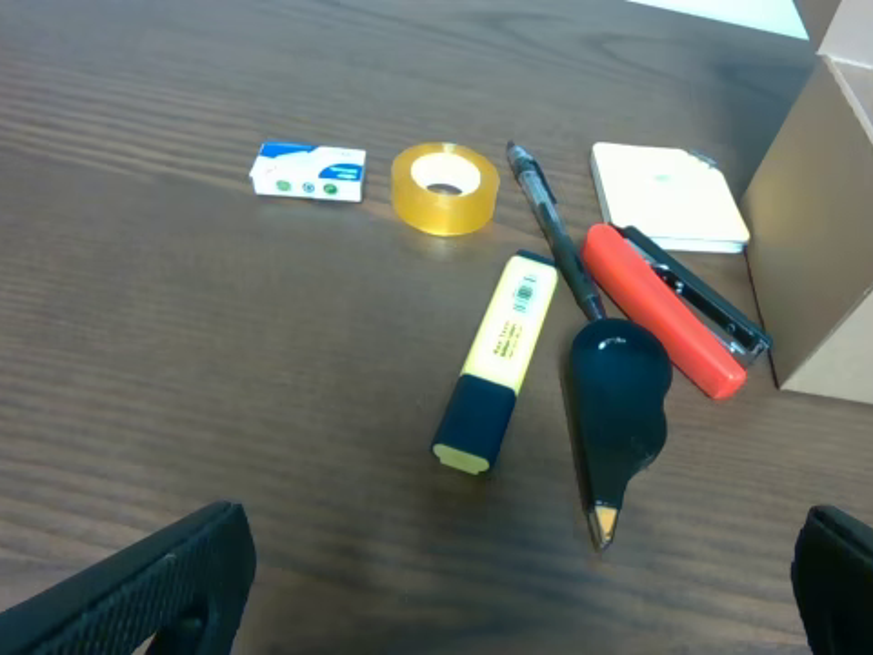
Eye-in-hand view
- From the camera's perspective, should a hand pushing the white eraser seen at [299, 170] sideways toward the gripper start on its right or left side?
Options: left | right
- left
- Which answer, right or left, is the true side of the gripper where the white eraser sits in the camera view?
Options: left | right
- left
